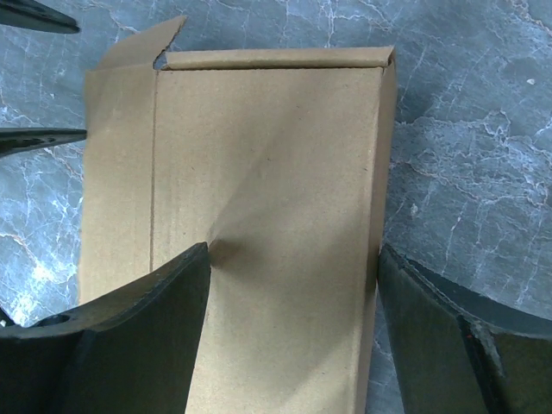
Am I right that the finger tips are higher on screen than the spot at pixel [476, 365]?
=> yes
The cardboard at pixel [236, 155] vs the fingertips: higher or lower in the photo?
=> higher
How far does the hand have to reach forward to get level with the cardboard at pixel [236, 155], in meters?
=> 0.025 m
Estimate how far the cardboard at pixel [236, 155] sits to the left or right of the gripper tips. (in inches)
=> left: 0.9 in
